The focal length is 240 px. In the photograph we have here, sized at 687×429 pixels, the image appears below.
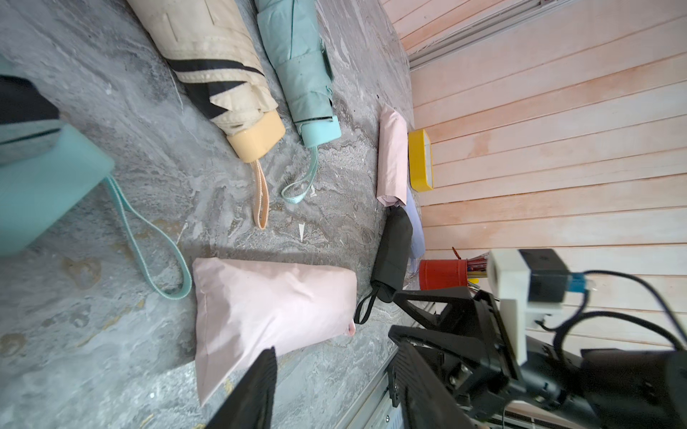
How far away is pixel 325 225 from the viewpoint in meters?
0.297

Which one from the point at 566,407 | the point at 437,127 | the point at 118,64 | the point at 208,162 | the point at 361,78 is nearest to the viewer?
the point at 118,64

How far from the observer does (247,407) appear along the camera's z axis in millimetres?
66

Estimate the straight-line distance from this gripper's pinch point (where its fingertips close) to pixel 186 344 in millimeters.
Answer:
120

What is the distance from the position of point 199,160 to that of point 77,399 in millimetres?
137

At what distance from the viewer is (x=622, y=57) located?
553mm

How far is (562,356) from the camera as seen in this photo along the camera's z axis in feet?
0.739

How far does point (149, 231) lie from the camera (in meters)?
0.146

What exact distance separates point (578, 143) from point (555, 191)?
0.388 feet

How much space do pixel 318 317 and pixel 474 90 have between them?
780 millimetres

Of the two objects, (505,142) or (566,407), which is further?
(505,142)

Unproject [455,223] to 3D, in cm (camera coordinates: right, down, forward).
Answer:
(36.4, 1.3, 74.1)

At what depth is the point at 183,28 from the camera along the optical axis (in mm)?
139

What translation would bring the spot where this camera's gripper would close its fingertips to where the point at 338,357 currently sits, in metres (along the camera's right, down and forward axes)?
(0.002, 0.109, 0.202)

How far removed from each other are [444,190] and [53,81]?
796 mm

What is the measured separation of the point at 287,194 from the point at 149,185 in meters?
0.118

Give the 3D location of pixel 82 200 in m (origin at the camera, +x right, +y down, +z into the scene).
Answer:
(-0.131, -0.009, 0.123)

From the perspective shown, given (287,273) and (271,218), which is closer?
(287,273)

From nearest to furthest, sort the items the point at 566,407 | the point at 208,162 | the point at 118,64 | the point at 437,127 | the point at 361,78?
the point at 118,64, the point at 208,162, the point at 566,407, the point at 361,78, the point at 437,127

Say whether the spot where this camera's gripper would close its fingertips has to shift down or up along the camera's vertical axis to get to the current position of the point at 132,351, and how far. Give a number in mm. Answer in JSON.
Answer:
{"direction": "down", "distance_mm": 19}

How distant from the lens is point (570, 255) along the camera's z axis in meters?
0.605

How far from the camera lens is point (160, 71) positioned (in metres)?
0.158

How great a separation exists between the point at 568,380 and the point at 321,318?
0.227 metres

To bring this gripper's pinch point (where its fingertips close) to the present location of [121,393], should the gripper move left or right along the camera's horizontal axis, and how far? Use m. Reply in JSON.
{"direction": "left", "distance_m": 0.116}

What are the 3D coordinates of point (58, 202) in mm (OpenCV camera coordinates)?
(-115, -7, 99)

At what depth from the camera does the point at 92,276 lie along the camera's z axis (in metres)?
0.124
